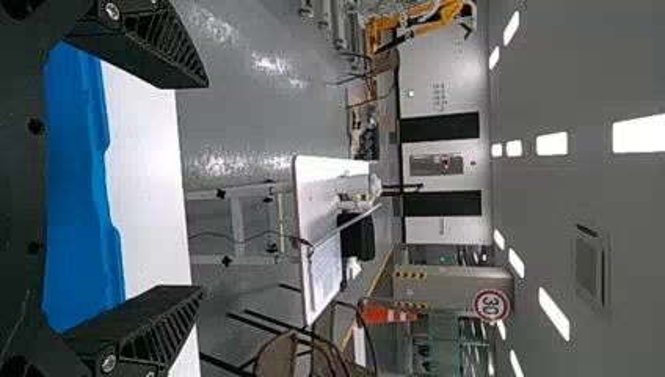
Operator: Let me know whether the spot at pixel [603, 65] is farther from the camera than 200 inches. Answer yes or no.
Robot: No.
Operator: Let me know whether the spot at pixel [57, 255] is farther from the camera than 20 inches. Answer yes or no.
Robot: No.
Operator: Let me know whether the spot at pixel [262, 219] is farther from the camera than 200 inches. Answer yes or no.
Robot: No.
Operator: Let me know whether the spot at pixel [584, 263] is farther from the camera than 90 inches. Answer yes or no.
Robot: Yes.
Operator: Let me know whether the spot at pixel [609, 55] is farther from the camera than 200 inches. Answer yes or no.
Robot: No.
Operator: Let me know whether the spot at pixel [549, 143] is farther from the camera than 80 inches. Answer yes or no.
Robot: Yes.
